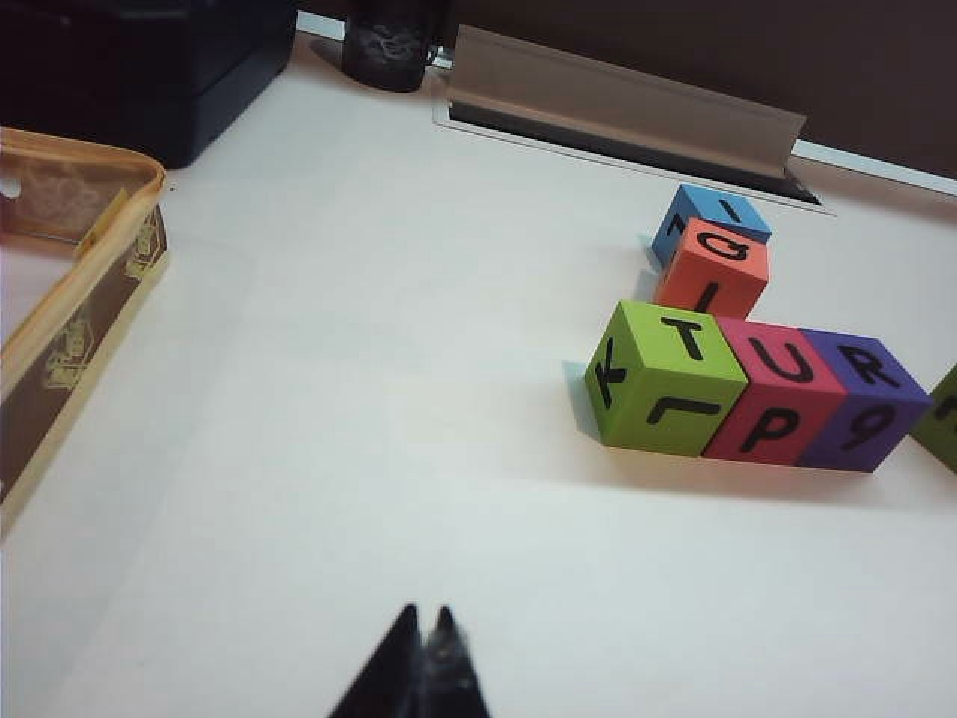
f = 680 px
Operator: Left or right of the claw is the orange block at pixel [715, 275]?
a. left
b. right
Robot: b
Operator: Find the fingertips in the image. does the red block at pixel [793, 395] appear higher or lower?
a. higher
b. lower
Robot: a
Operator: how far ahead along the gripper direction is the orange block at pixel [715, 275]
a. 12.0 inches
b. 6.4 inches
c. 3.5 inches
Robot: a
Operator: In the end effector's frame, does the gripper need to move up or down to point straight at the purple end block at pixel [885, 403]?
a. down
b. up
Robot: a
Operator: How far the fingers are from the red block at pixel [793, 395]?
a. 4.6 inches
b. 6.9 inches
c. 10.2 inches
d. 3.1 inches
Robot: c
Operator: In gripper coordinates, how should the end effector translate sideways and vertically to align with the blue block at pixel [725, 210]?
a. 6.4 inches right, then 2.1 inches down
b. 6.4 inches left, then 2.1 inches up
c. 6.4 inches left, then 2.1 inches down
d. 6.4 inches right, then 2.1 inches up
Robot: a
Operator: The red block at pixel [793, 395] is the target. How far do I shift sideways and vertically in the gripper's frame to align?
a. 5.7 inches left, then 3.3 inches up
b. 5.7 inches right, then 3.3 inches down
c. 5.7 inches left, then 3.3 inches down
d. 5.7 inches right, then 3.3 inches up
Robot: b
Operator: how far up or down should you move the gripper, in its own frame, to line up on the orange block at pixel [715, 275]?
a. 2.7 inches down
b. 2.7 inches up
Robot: a
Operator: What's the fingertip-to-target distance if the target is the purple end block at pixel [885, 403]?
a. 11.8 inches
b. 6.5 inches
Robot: a
